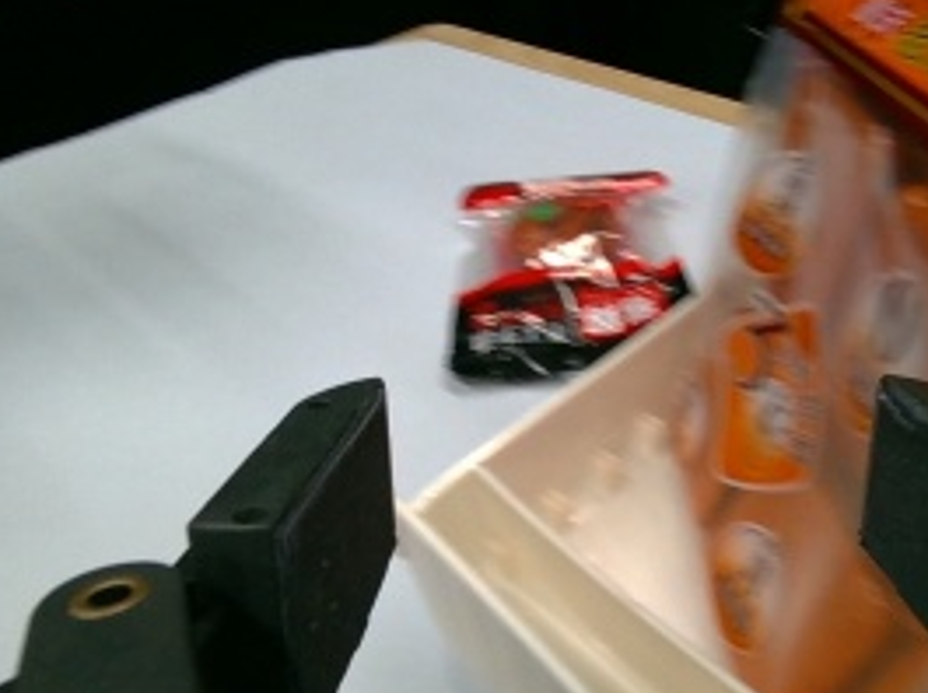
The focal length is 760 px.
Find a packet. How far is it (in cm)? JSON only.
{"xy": [572, 285], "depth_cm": 36.8}
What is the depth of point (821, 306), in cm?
19.2
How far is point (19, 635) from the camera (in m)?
0.26
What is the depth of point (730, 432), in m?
0.23
